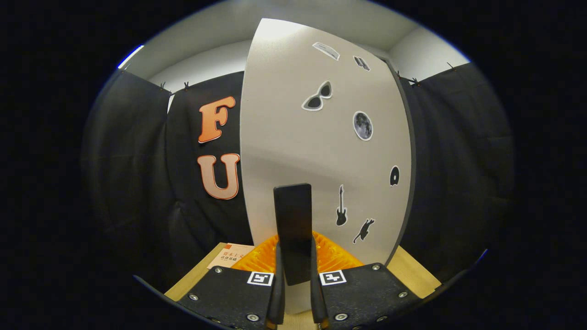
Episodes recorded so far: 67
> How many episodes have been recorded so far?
So far, 67 episodes have been recorded.
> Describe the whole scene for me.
A wide fisheye view shows a gripper with black-and-white square markers in front of a large pale panel dotted with stickers. Dark cloth hangs around the area, with orange letters on the left side. There is a bright orange patterned surface behind the gripper and light wood-coloured surfaces near the bottom.
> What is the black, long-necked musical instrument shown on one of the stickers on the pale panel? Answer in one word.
Guitar
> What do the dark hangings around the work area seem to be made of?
They seem to be made of black fabric.
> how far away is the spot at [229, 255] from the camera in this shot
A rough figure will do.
Approximately 51 centimetres
